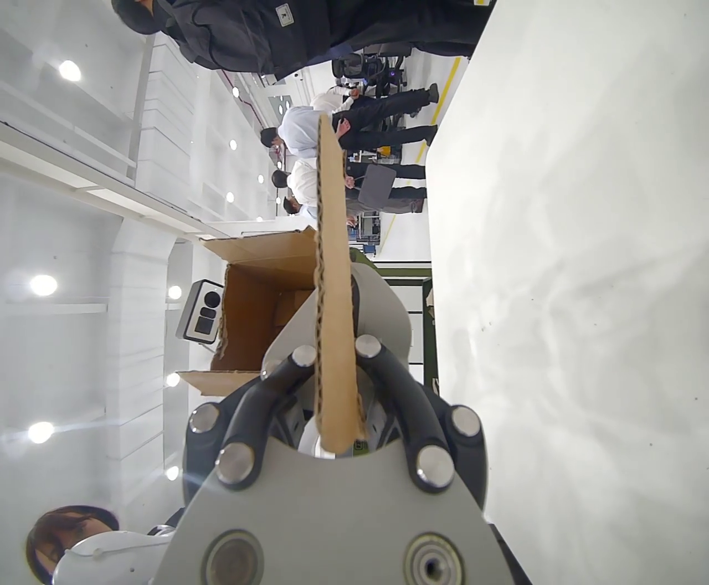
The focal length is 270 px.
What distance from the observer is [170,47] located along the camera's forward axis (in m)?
4.15

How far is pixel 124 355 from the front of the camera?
3495mm

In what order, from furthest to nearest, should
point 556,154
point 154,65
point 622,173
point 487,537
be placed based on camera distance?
1. point 154,65
2. point 556,154
3. point 622,173
4. point 487,537

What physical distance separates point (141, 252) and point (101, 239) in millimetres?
535

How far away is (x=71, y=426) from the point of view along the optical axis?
2.80 metres

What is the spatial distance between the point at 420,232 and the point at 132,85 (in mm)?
5240

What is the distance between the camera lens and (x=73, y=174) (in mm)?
3033

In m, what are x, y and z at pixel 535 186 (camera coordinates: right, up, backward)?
(0.162, 0.078, -0.223)

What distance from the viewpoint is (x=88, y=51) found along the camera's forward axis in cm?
338.5

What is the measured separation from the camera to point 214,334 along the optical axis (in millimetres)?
275

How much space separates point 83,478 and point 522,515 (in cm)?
471.9

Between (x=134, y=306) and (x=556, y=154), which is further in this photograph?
(x=134, y=306)

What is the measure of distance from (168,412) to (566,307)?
16.815ft

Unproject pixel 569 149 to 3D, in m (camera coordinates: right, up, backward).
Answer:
(0.159, 0.092, -0.182)

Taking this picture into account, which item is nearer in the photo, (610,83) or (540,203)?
(610,83)

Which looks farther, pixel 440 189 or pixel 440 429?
pixel 440 189

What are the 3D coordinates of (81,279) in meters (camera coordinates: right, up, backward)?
(-3.656, -0.051, -3.351)

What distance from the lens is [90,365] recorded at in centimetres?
320.0

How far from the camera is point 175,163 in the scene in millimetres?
4326

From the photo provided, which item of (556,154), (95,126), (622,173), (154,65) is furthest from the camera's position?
(154,65)

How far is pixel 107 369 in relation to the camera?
3402 mm

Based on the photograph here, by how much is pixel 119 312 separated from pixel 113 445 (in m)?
1.75

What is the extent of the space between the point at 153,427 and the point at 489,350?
16.061 feet
